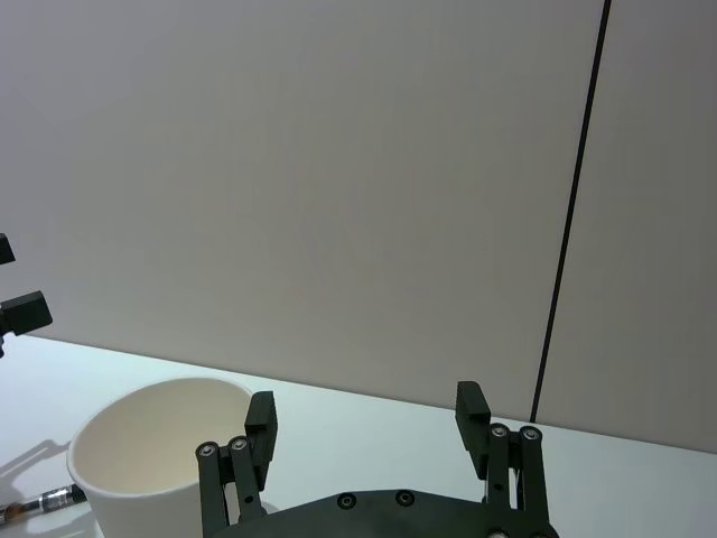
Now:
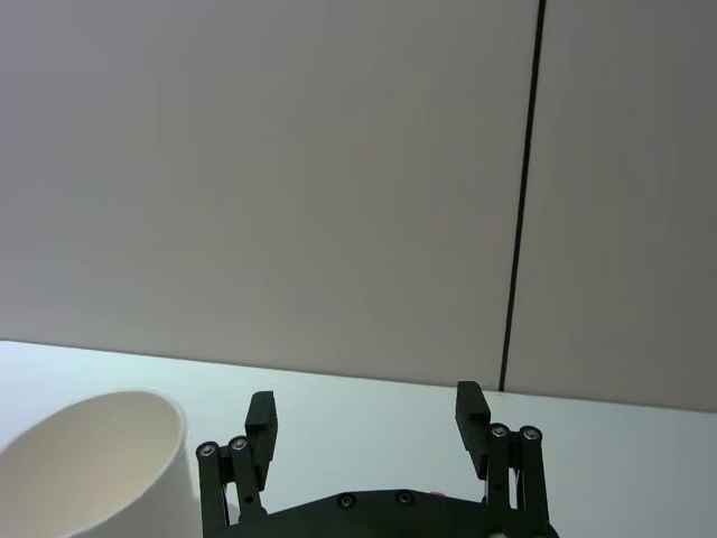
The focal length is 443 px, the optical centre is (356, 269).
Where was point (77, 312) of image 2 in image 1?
[123, 313]
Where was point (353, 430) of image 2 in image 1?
[388, 446]
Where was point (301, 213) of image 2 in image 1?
[357, 233]
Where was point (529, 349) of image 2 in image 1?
[563, 379]
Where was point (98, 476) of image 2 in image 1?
[165, 453]
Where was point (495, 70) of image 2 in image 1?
[552, 115]
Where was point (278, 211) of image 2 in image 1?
[335, 229]
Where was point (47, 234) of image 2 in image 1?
[109, 236]
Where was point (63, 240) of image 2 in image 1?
[123, 243]
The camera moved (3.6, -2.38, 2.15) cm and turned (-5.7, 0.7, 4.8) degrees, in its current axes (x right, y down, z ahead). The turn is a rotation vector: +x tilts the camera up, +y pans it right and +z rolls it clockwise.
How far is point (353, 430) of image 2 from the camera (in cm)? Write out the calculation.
Match in image 1: (388, 446)
Lens distortion: small
With the camera's turn undone = (388, 446) rotated by (5.7, -0.7, -4.8) degrees = (394, 394)
Parallax in x = 394 − 353 = 41 px
Pixels from centre = 394 − 356 = 38 px
Depth = (focal length × move right − pixels from centre × move ahead) / parallax = (443 × 3.6 − 38 × 2.15) / 41 = (1594.8 − 81.7) / 41 = 1513.1 / 41 = 36.9 cm
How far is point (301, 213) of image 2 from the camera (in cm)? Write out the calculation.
Match in image 1: (357, 233)
Lens distortion: small
With the camera's turn undone = (357, 233) rotated by (5.7, -0.7, -4.8) degrees = (347, 188)
Parallax in x = 347 − 301 = 46 px
Pixels from centre = 347 − 356 = -9 px
Depth = (focal length × move right − pixels from centre × move ahead) / parallax = (443 × 3.6 − (-9) × 2.15) / 46 = (1594.8 − (-19.35)) / 46 = 1614.15 / 46 = 35.1 cm
